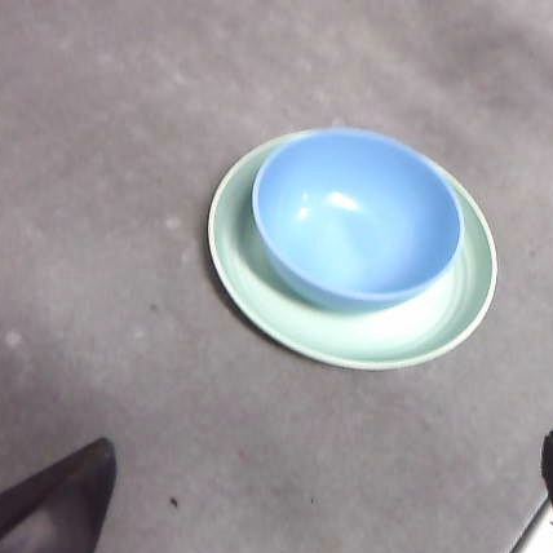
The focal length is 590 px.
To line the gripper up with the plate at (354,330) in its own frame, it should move 1.4 centimetres right and 7.6 centimetres down.
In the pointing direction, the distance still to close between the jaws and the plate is 25.3 centimetres.
